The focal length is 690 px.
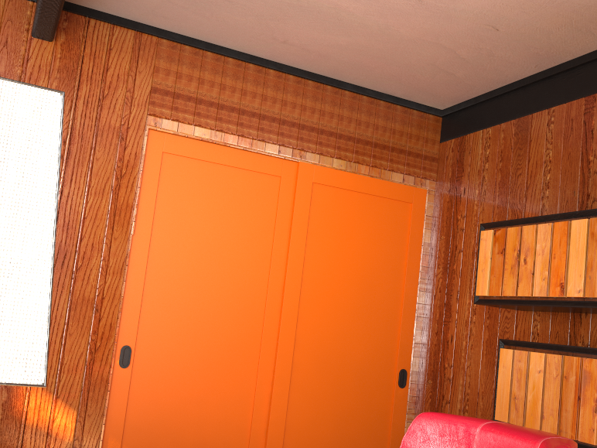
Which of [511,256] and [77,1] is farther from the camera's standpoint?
[77,1]

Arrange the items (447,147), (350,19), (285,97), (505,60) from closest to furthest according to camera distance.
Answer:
1. (350,19)
2. (505,60)
3. (285,97)
4. (447,147)

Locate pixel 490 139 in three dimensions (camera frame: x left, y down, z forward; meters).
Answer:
(-1.07, -0.47, 3.79)

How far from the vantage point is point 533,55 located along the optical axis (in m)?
3.30

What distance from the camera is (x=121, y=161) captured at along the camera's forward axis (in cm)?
343

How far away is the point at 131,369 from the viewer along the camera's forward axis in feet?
11.2

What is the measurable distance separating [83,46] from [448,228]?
221 centimetres

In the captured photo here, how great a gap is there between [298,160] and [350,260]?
644mm

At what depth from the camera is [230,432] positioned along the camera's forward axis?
359 cm

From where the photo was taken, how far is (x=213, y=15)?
3.32 m

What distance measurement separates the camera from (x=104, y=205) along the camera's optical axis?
133 inches

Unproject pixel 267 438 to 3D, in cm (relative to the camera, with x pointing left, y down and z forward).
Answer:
(17, 114, 363)

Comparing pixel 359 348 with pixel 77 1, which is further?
pixel 359 348

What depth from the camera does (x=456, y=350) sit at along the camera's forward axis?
12.3ft

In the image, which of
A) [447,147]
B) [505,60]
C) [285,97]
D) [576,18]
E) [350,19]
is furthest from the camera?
[447,147]

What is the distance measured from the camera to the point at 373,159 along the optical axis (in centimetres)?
403

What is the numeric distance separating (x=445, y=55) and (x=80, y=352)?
2.29 metres

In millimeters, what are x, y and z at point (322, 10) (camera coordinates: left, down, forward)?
(-111, -961, 3117)

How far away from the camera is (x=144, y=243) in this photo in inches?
137

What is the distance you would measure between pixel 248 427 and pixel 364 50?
6.75ft

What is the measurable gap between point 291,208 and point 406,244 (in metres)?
0.77

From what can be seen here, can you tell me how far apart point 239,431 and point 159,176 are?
1.40 metres
